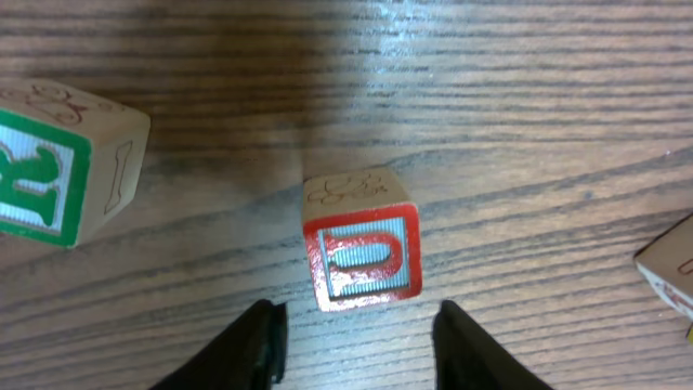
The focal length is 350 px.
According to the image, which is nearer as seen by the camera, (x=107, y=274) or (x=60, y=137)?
(x=60, y=137)

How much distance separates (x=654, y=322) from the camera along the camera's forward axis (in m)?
0.154

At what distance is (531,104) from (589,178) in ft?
0.123

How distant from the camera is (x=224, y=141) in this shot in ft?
0.356

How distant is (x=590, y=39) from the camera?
107 millimetres

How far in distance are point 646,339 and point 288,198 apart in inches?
6.81

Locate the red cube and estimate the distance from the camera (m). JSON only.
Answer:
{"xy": [363, 257], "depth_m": 0.093}

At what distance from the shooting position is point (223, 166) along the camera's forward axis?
0.111 m

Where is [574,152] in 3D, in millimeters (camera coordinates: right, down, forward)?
(78, -15, 120)

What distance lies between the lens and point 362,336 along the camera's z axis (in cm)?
14.2

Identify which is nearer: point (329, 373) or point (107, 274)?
point (107, 274)

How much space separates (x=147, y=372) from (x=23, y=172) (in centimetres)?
9.8

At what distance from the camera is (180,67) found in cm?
10.0

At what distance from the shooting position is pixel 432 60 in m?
0.105

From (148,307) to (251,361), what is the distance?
3.03 inches

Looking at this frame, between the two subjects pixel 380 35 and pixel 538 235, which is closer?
pixel 380 35

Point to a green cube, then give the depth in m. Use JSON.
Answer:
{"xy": [54, 163], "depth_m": 0.077}

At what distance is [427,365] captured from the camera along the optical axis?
5.97 inches

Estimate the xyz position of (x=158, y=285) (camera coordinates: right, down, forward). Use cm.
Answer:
(-6.8, 3.2, 12.5)
